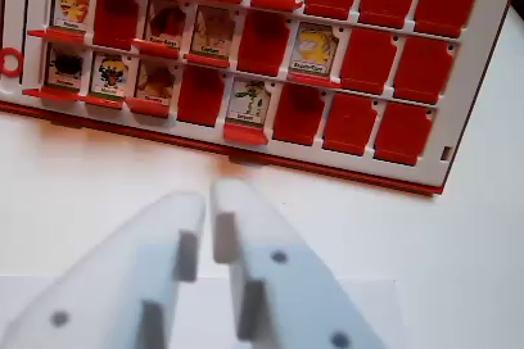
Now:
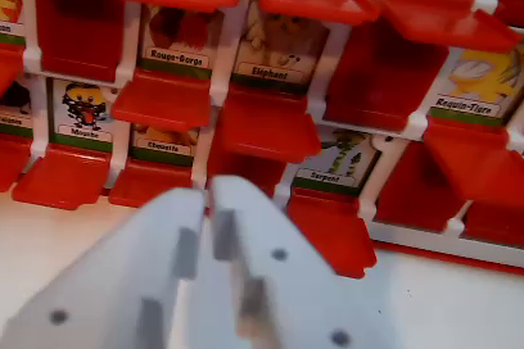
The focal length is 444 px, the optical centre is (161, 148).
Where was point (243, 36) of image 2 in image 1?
[195, 29]
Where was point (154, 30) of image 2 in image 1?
[152, 26]
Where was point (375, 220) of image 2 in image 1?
[273, 138]
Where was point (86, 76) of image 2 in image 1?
[116, 47]
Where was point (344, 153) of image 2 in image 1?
[253, 99]
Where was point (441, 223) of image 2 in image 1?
[310, 139]
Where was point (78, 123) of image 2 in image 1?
[106, 84]
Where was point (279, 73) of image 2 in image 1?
[214, 50]
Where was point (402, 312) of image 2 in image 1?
[297, 203]
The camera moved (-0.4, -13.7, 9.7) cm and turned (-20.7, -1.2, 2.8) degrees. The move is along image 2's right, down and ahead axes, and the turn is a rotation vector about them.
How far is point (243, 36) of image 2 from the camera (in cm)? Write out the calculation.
Match in image 1: (195, 29)
Lens distortion: small
Without the rotation = (195, 29) rotated by (20.7, 1.2, -2.8) degrees = (200, -174)
Parallax in y = -174 - 36 = -210 px
Pixels from centre = -174 - 148 = -322 px
Depth = (focal length · move down - pixels from centre · move ahead) / parallax = (444 · (-13.7) - (-322) · 9.7) / (-210) = (-6082.8 - (-3123.4)) / (-210) = -2959.4 / (-210) = 14.1 cm
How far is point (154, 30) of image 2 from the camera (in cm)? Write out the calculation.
Match in image 1: (152, 26)
Lens distortion: small
Without the rotation = (152, 26) rotated by (20.7, 1.2, -2.8) degrees = (149, -175)
Parallax in y = -175 - 30 = -205 px
Pixels from centre = -175 - 148 = -323 px
Depth = (focal length · move down - pixels from centre · move ahead) / parallax = (444 · (-13.7) - (-323) · 9.7) / (-205) = (-6082.8 - (-3133.1)) / (-205) = -2949.7 / (-205) = 14.4 cm
